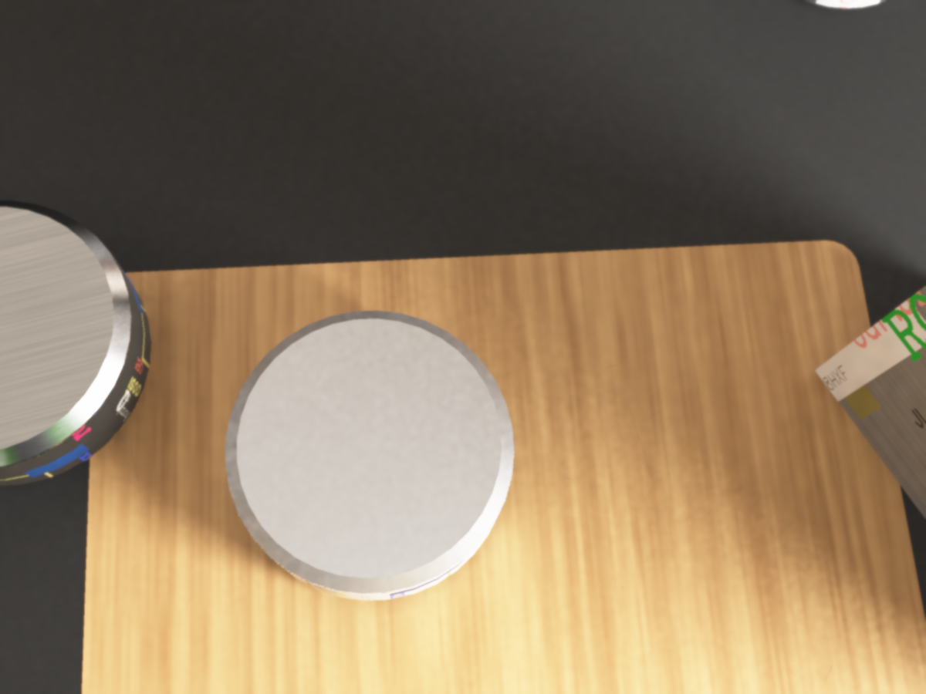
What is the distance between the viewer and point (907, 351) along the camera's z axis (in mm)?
308

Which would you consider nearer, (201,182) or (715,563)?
(715,563)

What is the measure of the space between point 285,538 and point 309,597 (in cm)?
3.8

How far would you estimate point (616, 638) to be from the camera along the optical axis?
1.097 feet

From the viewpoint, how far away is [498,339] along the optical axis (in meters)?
0.361

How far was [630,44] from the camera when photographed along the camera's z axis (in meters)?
0.398

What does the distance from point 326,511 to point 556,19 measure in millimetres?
206

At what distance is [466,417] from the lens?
1.040ft

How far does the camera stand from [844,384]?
0.350 m

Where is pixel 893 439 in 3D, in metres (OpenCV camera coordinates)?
(0.136, 0.029, 0.341)

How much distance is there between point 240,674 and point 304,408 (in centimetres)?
8.5

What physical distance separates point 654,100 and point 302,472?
7.46 inches

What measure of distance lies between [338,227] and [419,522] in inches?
4.54

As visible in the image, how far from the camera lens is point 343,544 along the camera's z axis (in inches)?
11.99

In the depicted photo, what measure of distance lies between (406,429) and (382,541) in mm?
33

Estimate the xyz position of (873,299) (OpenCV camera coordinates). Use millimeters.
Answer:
(142, -16, 372)

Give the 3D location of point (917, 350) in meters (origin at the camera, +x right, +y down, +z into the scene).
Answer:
(0.128, 0.001, 0.303)

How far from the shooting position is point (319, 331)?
32.3 centimetres

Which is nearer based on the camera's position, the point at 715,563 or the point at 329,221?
the point at 715,563

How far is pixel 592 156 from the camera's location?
0.383m
